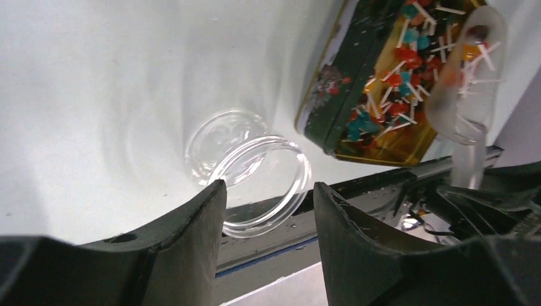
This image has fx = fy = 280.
From where the picture was taken, the surface at (463, 36) is about 197 mm away.
The surface at (305, 44) appears at a camera distance of 230 mm.
The estimated distance from the surface at (245, 153) to the surface at (463, 36) is 192 mm.
